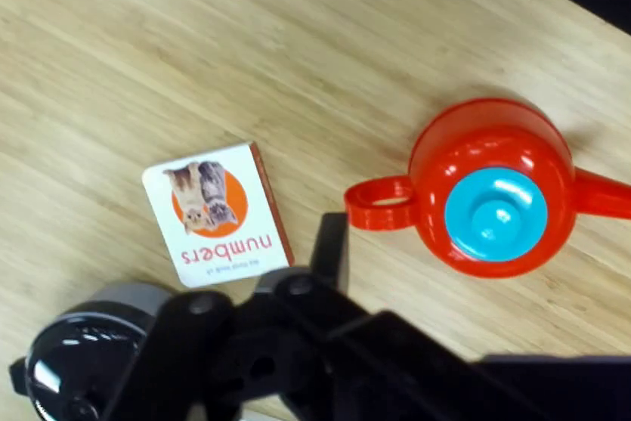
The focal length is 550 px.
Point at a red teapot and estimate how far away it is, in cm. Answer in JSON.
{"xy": [491, 193], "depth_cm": 30.8}
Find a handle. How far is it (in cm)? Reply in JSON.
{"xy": [370, 204], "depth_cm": 33.2}
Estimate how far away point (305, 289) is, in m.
0.114
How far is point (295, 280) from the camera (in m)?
0.116
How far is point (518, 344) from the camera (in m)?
0.436
